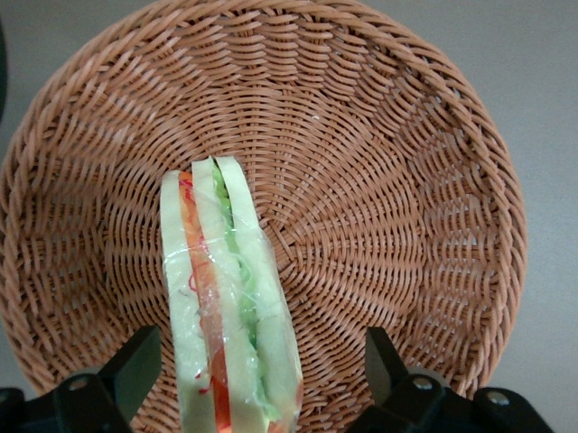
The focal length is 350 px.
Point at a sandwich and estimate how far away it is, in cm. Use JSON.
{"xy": [230, 307], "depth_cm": 14.7}
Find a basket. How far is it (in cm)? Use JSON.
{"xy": [387, 179], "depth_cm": 22.8}
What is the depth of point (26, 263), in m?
0.20
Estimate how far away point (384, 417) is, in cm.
8.5
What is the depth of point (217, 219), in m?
0.17
